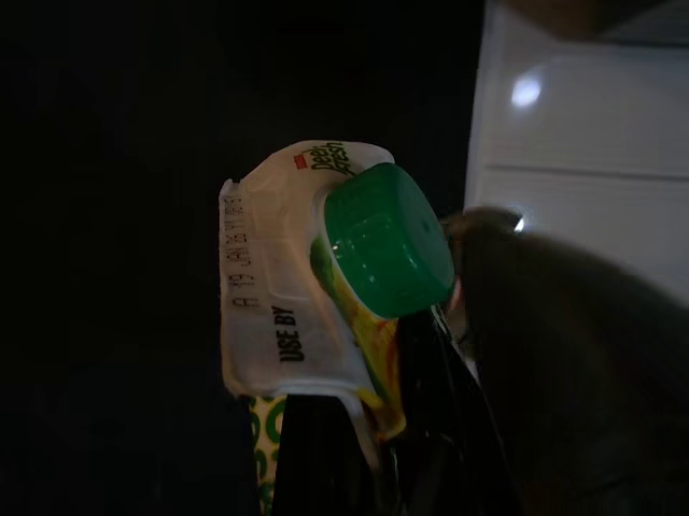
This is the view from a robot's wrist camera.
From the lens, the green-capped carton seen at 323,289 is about 7.1 cm away.
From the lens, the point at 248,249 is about 7.7 cm away.
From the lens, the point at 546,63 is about 56.8 cm away.
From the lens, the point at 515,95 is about 57.4 cm away.
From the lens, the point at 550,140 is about 59.0 cm away.
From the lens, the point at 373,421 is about 6.3 cm away.
